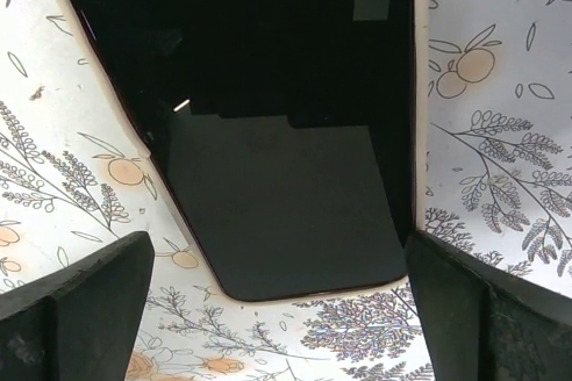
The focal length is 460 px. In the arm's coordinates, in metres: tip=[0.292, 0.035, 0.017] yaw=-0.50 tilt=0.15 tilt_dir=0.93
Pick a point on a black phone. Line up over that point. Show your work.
Black phone: pixel (249, 23)
Going straight down, the gripper lands at: (275, 224)
Gap right in the picture ~ -0.006 m
Gap up in the picture ~ 0.071 m
Picture right, in the arm's axes = (cos(yaw), sin(yaw)) = (cos(-0.50), sin(-0.50)) = (0.878, -0.479)
Picture up, in the arm's axes = (-sin(yaw), cos(yaw)) = (0.479, 0.878)
Move = gap right * picture right + gap up * picture up = -0.006 * (0.878, -0.479) + 0.071 * (0.479, 0.878) = (0.029, 0.065) m
Goal = tip + move = (0.292, 0.035) + (0.029, 0.065) = (0.321, 0.100) m
Length of the move = sqrt(0.029**2 + 0.065**2) = 0.071 m
Lined up to begin with (within 0.02 m)? 0.071 >= 0.02, so no
